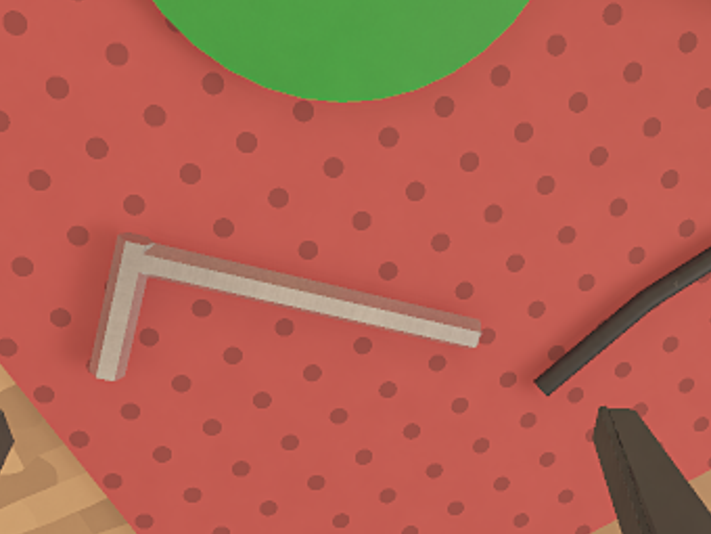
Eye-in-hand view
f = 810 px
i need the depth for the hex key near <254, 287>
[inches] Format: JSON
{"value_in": 7.1}

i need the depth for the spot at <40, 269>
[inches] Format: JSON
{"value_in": 7.0}

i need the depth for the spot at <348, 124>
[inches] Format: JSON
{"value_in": 7.0}

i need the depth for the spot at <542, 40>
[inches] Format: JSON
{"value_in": 7.1}

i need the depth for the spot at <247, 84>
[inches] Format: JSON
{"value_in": 6.8}

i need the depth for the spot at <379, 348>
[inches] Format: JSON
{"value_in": 7.8}

